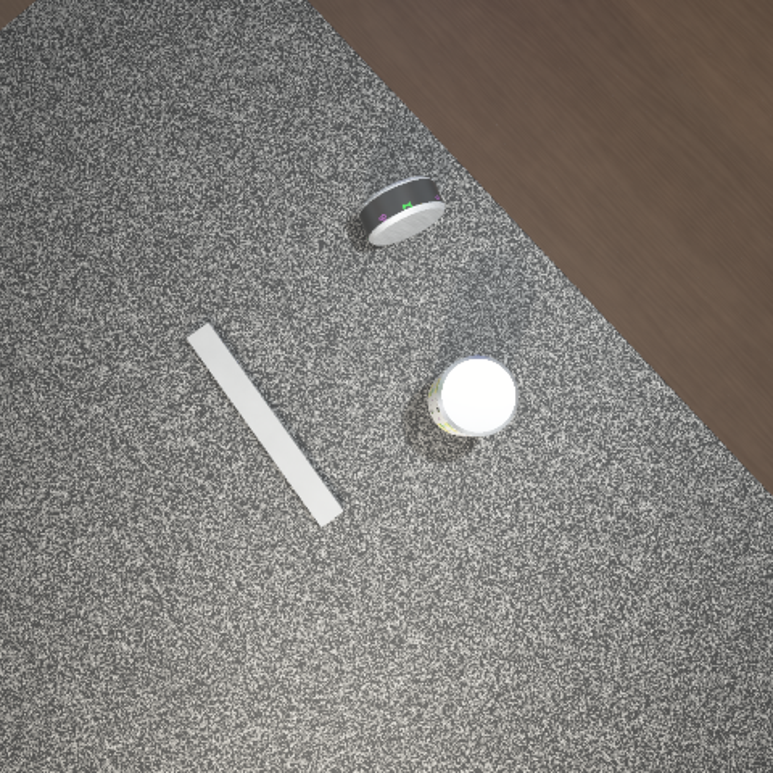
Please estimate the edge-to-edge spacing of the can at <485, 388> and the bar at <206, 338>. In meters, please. 0.133 metres
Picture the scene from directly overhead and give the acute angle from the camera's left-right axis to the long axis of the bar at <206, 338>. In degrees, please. 54°
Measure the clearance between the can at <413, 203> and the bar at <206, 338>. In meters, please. 0.188 metres
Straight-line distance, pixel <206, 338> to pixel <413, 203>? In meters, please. 0.257 metres
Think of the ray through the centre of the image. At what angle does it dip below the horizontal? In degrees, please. 86°
